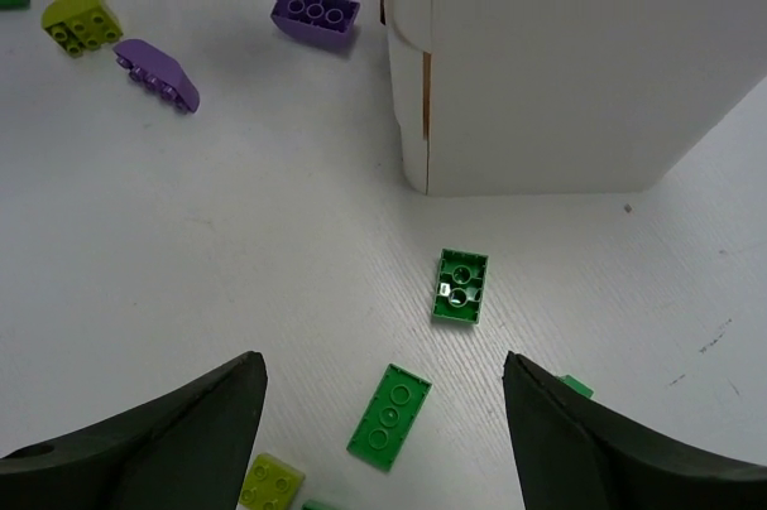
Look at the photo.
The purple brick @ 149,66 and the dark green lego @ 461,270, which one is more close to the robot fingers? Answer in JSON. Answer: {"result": "dark green lego"}
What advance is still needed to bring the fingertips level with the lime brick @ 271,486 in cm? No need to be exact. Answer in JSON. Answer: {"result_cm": 3}
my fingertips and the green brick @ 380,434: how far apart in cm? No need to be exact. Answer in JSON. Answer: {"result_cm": 19}
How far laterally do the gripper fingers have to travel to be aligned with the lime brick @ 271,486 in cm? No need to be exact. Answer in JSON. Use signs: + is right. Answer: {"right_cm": -8}
